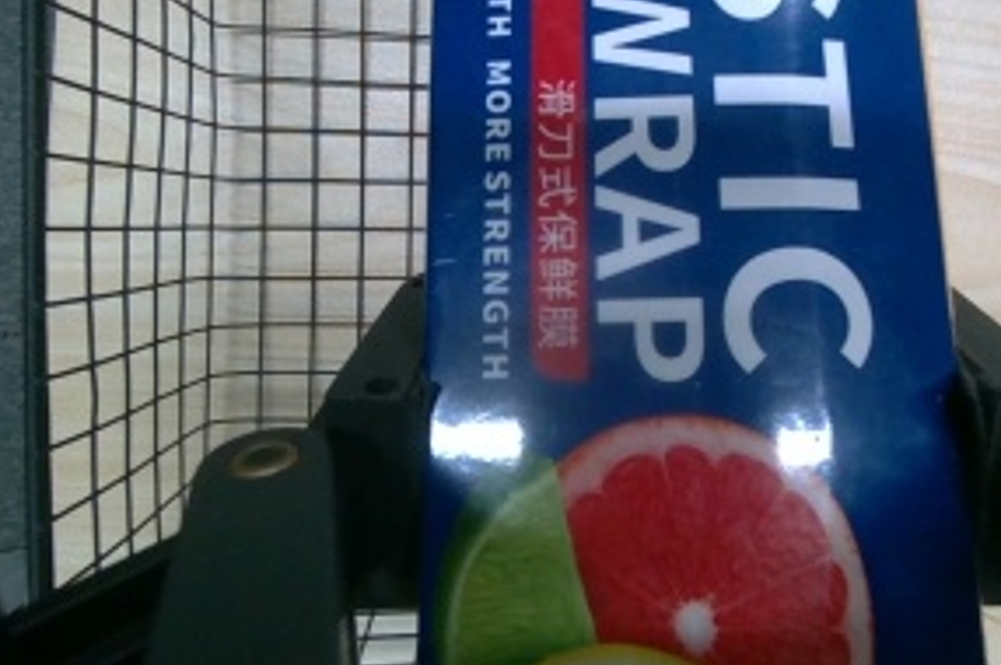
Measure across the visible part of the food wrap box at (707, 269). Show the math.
Physical span: about 5.4 cm
Opposite edges: (428, 269), (943, 269)
Span in the image = 943 - 428 = 515 px
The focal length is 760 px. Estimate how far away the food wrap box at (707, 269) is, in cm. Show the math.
Depth = focal length * physical span / span in the image = 760 * 5.4 / 515 = 8.0 cm
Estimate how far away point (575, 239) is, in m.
0.079
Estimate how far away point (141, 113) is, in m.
0.197
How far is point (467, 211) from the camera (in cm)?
8.0
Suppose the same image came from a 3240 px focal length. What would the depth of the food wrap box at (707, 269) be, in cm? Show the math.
Depth = focal length * physical span / span in the image = 3240 * 5.4 / 515 = 34.0 cm
